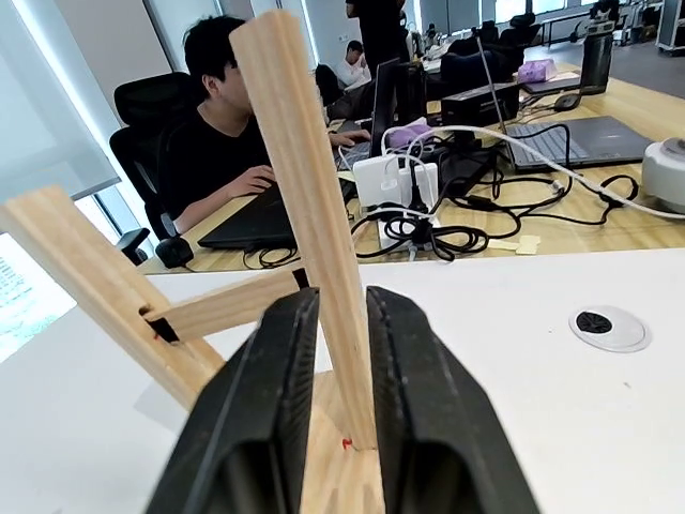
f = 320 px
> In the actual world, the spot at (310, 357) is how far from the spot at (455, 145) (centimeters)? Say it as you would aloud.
eighty-one centimetres
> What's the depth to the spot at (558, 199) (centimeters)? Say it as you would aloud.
fifty-one centimetres
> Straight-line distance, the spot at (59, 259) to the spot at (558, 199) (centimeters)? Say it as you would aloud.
sixty centimetres
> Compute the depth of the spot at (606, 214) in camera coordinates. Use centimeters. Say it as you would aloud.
forty-four centimetres
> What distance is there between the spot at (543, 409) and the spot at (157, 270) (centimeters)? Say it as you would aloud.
sixty-four centimetres
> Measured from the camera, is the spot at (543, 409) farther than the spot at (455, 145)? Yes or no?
no
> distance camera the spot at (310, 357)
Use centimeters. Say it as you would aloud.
eight centimetres
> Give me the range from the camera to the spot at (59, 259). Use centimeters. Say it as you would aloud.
sixteen centimetres
